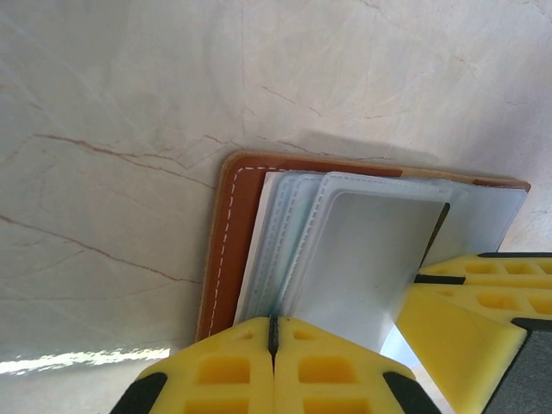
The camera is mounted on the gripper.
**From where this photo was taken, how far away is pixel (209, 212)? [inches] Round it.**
3 inches

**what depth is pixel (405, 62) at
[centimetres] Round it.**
9 centimetres

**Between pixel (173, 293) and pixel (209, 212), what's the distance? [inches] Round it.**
1 inch

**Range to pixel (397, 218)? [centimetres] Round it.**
10 centimetres

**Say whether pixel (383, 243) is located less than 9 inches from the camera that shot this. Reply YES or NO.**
YES

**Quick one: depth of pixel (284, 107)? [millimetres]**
75 millimetres

